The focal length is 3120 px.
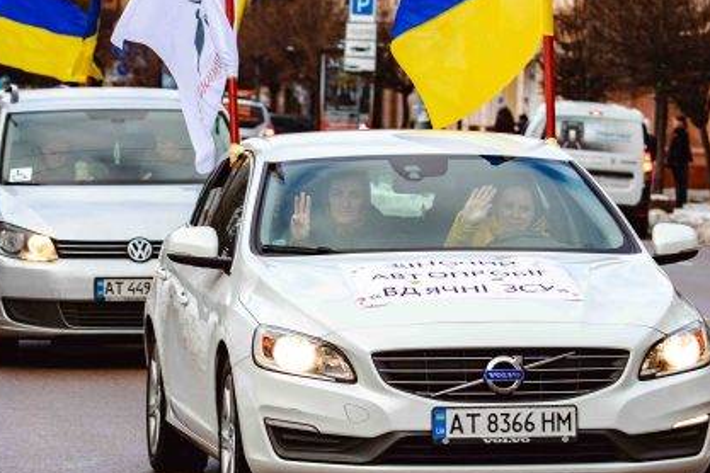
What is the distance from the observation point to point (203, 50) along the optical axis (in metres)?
17.3

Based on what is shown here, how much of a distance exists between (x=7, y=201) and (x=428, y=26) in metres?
3.73

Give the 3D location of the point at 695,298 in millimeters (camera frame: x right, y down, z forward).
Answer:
(2865, 523, 26333)

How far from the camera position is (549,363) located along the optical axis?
399 inches

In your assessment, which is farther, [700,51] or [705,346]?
[700,51]

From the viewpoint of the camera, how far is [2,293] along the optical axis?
17673 mm

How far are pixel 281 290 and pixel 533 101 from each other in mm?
60249

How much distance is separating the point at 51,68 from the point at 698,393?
18758mm

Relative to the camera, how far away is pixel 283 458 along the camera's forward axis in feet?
33.6

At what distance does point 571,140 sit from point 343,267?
33079 mm

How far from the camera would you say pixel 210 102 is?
1708 cm

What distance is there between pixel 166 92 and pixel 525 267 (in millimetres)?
9190

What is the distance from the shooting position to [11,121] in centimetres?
1931

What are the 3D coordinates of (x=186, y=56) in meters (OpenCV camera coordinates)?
(-0.93, -1.00, 17.28)

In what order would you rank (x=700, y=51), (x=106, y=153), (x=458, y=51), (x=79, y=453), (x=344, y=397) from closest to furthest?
(x=344, y=397)
(x=79, y=453)
(x=458, y=51)
(x=106, y=153)
(x=700, y=51)

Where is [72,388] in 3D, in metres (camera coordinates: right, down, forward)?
(-1.48, 0.80, 16.33)

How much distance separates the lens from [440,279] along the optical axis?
34.7ft

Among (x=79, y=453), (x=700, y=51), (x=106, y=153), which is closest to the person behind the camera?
(x=79, y=453)

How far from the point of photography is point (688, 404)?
10.4 m

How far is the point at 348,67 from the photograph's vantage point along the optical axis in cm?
5786

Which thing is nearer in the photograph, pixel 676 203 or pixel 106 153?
pixel 106 153

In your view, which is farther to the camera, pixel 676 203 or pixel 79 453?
pixel 676 203

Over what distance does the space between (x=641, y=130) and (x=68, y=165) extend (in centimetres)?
2551
